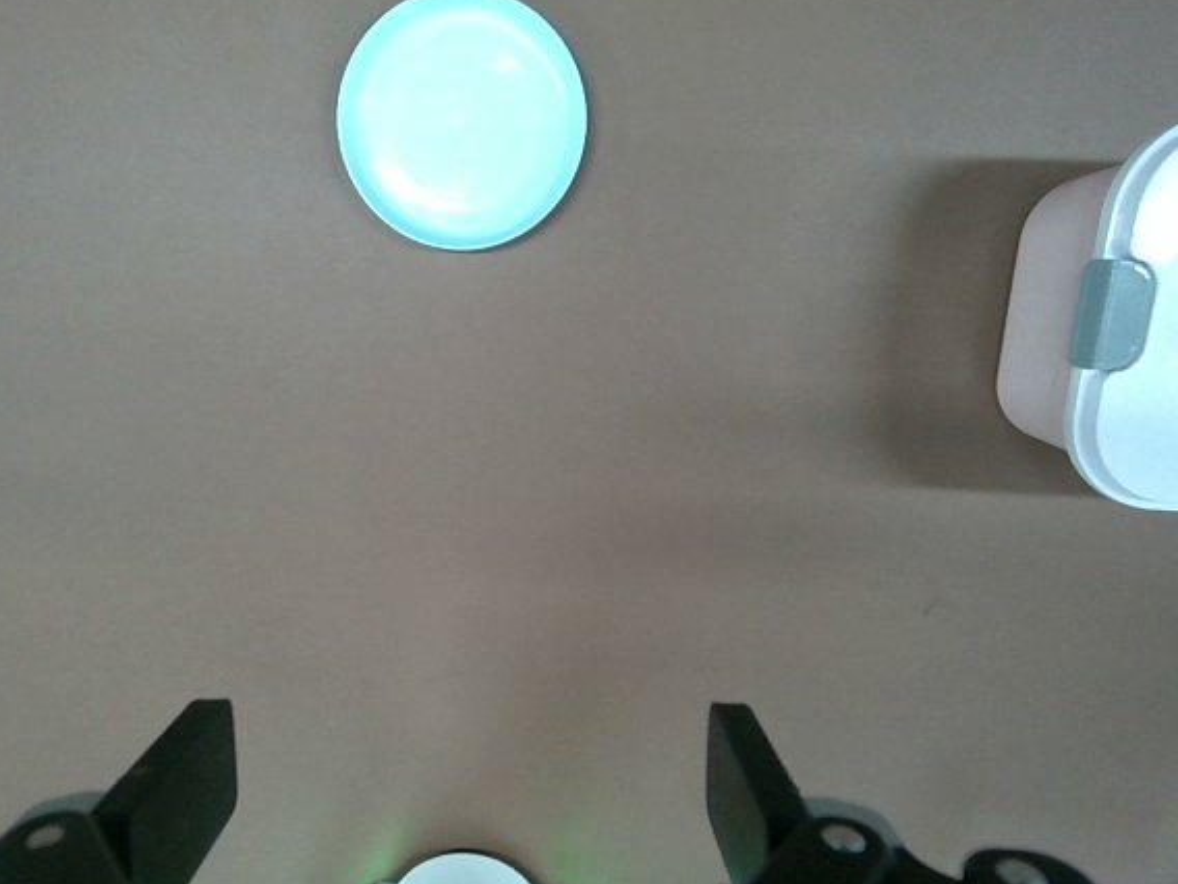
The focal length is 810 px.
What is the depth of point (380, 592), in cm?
68.9
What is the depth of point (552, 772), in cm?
71.8
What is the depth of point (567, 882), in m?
0.740
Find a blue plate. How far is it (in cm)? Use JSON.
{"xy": [461, 92], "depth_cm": 59.9}
